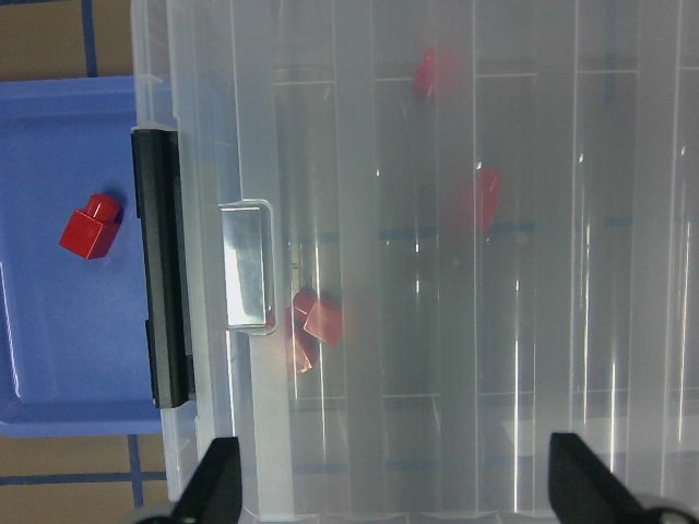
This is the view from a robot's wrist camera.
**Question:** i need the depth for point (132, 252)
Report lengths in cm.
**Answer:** 49.0 centimeters.

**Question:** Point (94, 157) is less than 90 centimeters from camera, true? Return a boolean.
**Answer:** True

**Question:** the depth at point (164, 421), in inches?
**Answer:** 13.1 inches.

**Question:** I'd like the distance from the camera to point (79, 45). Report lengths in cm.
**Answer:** 47.1 centimeters.

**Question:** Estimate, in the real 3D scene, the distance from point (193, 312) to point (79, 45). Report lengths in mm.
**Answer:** 316 millimeters.

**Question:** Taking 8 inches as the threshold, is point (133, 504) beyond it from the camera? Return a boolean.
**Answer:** True

